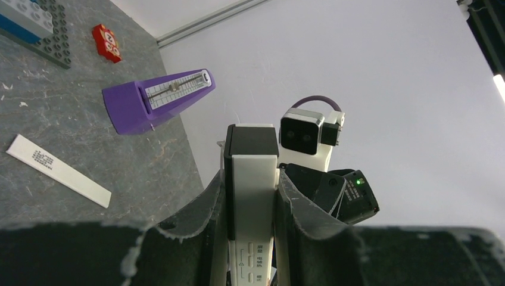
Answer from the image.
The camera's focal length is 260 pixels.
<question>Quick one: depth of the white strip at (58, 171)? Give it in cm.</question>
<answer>about 33.4 centimeters</answer>
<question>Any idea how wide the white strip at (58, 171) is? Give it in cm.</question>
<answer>about 2.6 centimeters</answer>
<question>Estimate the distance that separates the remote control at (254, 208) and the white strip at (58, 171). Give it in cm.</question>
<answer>about 33.8 centimeters</answer>
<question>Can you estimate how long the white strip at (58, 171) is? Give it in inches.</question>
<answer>about 5.9 inches</answer>
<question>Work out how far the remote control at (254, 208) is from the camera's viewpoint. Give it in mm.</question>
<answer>about 118 millimeters</answer>
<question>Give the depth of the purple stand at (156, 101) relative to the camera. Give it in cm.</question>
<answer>about 49.8 centimeters</answer>
